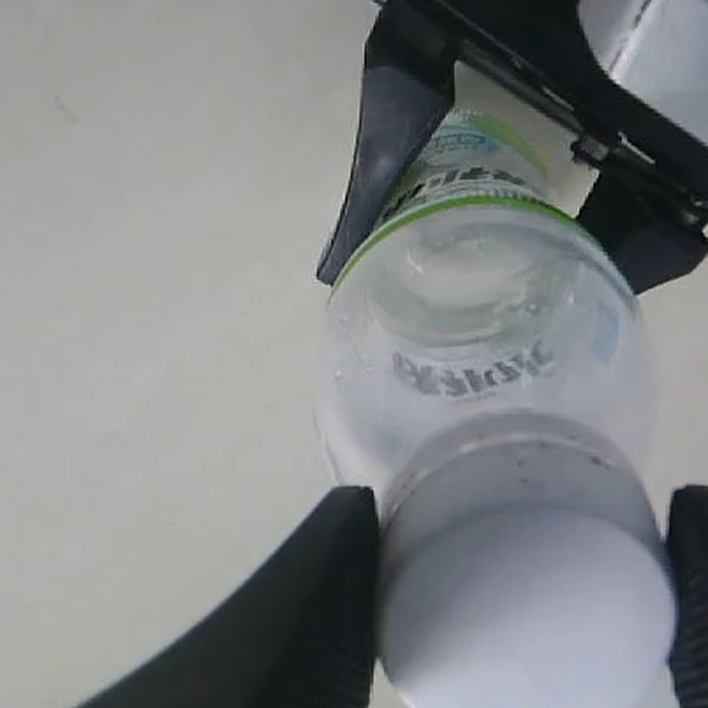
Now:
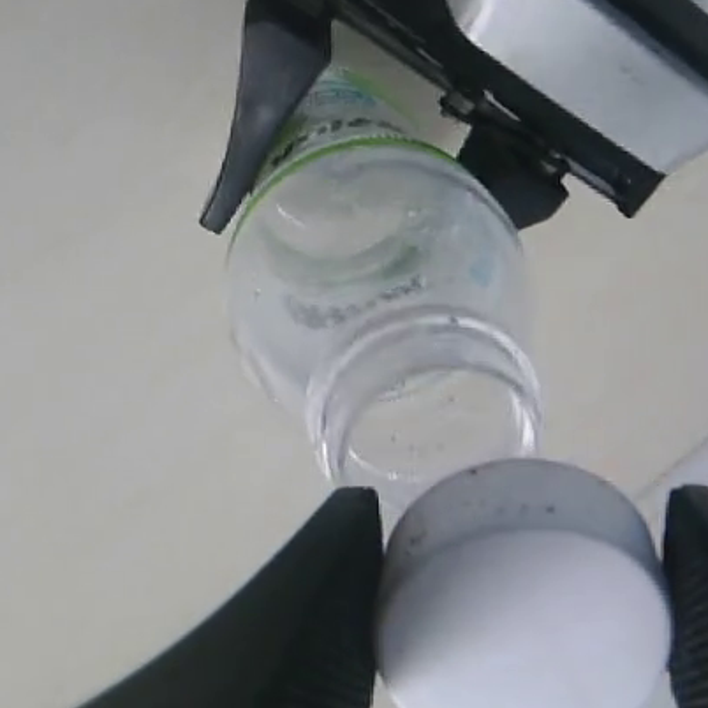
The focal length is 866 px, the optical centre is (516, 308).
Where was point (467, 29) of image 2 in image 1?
[610, 66]
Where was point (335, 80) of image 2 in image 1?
[459, 124]
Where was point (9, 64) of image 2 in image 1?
[128, 105]
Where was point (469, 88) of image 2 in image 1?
[601, 132]
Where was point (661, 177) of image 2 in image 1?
out of view
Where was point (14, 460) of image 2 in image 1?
[120, 506]
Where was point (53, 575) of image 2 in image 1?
[154, 623]
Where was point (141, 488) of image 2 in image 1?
[243, 538]
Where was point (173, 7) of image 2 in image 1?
[292, 46]
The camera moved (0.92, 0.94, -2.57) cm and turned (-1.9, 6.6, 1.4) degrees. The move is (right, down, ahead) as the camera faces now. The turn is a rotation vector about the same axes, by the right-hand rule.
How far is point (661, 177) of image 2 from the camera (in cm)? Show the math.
In image 1: out of view, so can't triangulate
Depth by eye ≈ 28.0 cm
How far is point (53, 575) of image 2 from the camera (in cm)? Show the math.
In image 1: (154, 623)
Lens distortion: small
With the camera's turn undone = (154, 623) rotated by (1.9, -6.6, -1.4) degrees = (44, 618)
Parallax in y = 618 - 575 = 43 px
Pixels from centre = 618 - 308 = 310 px
Depth = (focal length × move down - pixels from centre × move ahead) / parallax = (866 × 0.94 - 310 × (-2.57)) / 43 = (814.04 - (-796.7)) / 43 = 1610.74 / 43 = 37.5 cm
